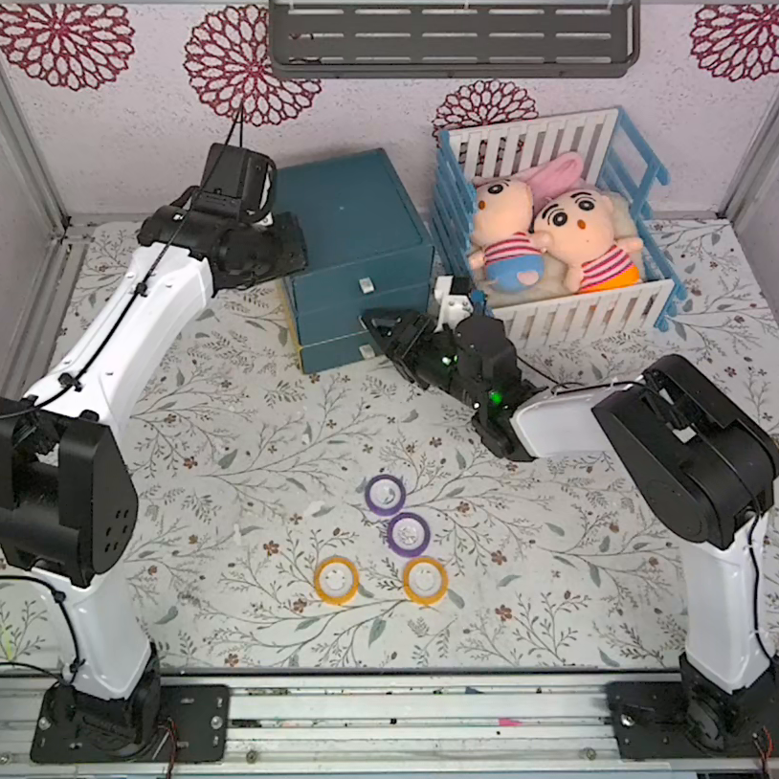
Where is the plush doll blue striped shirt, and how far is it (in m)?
(516, 265), 1.031 m
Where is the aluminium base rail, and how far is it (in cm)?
(520, 722), 77.0 cm
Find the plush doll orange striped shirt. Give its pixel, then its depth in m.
(578, 228), 1.022 m
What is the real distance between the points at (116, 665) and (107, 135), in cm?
80.9
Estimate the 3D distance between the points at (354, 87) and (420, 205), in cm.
25.1
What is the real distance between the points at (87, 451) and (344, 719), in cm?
49.8
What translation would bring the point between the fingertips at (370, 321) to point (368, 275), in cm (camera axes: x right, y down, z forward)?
-0.3, -6.1, -3.8
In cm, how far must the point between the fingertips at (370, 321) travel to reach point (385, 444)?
17.0
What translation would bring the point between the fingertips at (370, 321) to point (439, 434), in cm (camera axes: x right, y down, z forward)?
9.5, 15.7, 1.9
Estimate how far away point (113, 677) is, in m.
0.615
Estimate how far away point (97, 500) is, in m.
0.477
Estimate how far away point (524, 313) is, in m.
1.000
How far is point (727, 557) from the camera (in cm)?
56.1
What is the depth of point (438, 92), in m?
1.110
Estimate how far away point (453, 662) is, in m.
0.798
